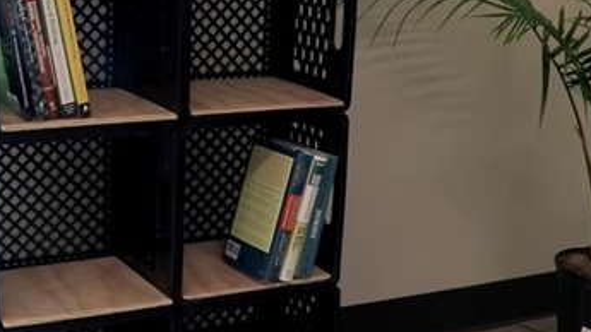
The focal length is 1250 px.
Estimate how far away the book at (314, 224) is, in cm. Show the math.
Edges: (329, 154), (306, 278)
True span: about 27.1 cm
Span in pixels = sqrt((329 - 306)^2 + (278 - 154)^2) = 126 px
Depth = focal length * true span / span in pixels = 1250 * 27.1 / 126 = 268.8 cm
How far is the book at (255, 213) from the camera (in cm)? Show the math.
Edges: (270, 147), (248, 275)
True span: about 28.3 cm
Span in pixels = sqrt((270 - 248)^2 + (275 - 147)^2) = 130 px
Depth = focal length * true span / span in pixels = 1250 * 28.3 / 130 = 272.1 cm
